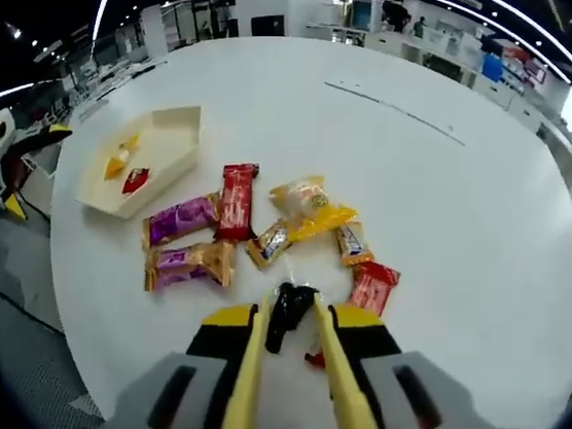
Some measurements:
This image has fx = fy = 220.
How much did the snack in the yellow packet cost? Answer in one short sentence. The photo doesn't show its price, so I can't tell.
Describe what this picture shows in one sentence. A gripper with yellow and black fingers reaches over a white table scattered with wrapped snacks, with an open box holding a few more off to the left.
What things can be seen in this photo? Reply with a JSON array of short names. ["white table", "open box", "red wrapped bars", "purple and gold wrapped bars", "small gold wrapped snacks", "yellow snack packet", "small dark wrapped item", "yellow and black gripper fingers"]
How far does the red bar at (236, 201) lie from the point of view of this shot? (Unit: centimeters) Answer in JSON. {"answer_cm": 18.5}
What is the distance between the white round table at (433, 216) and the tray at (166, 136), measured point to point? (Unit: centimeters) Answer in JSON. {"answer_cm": 36.7}
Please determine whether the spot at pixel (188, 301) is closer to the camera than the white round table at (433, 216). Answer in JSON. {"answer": true}
